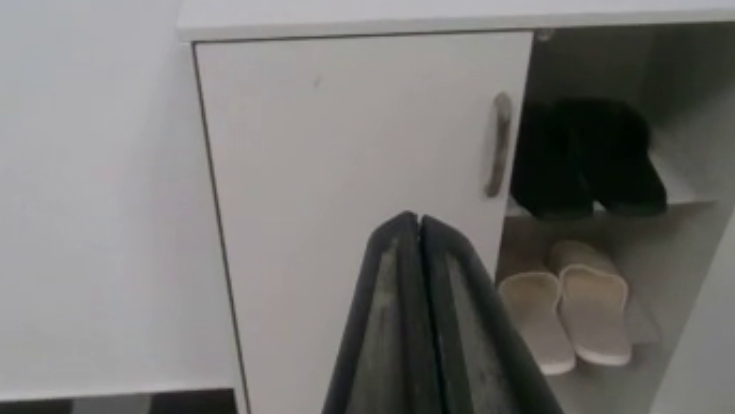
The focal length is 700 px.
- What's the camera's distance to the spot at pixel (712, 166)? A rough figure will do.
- 74 cm
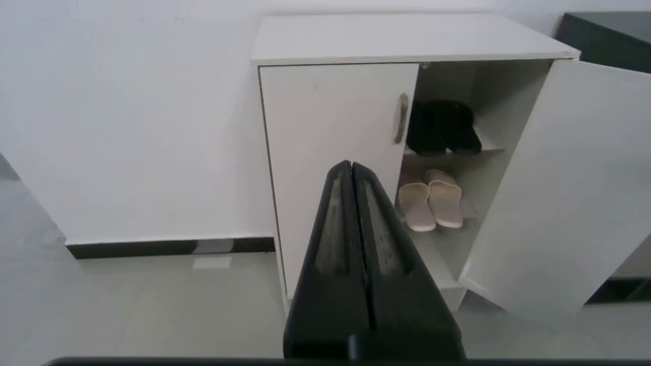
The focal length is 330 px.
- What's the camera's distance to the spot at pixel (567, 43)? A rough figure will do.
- 75 cm
